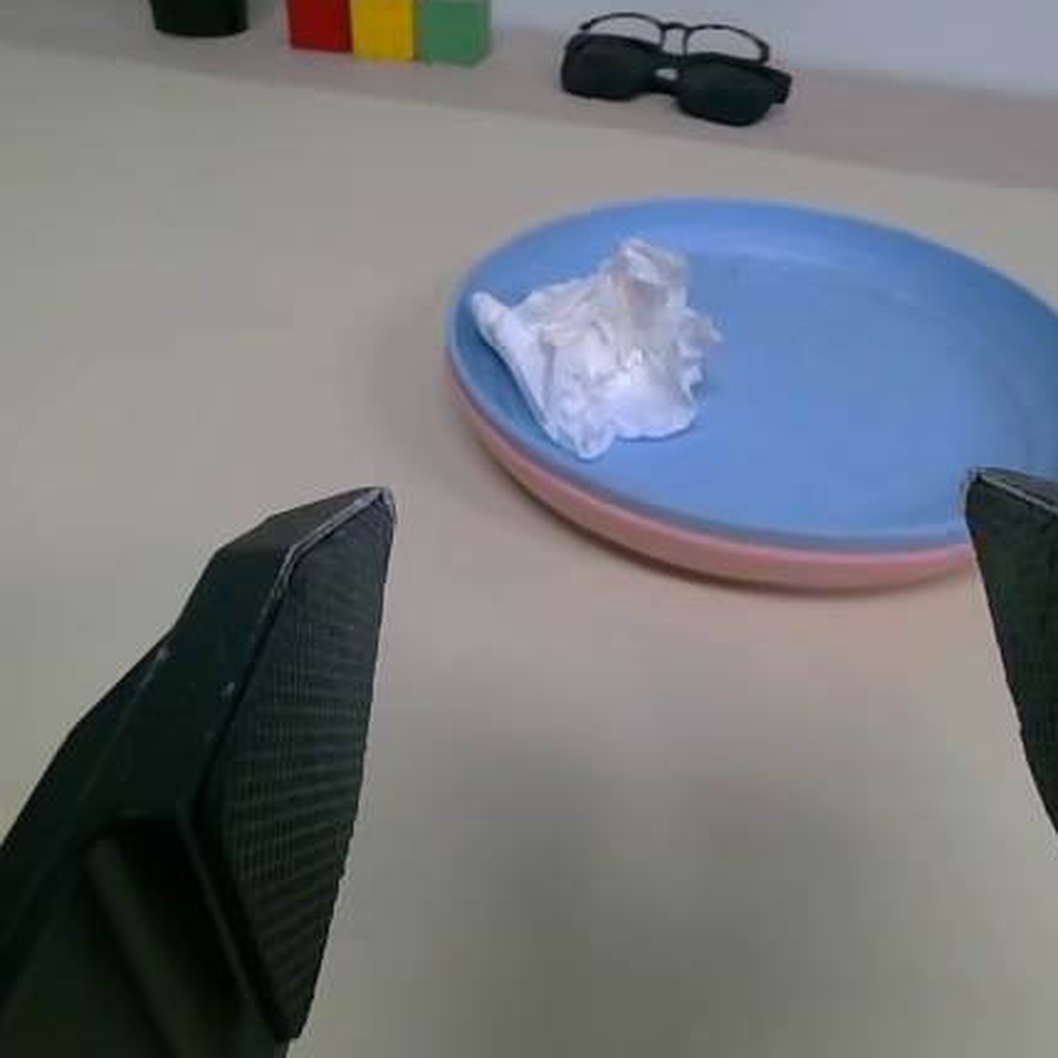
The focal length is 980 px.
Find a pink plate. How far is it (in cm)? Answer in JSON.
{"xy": [789, 557], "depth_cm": 22.5}
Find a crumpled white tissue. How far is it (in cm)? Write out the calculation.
Location: (604, 349)
Endpoints: (520, 383), (706, 317)
Apparent size = √((706 - 520)² + (383 - 317)²) = 197 px
Real size ≈ 6.3 cm
Depth = focal length · real size / apparent size = 980 · 6.3 / 197 = 31.3 cm
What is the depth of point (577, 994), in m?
0.149
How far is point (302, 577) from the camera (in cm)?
7.5
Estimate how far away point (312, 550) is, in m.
0.079
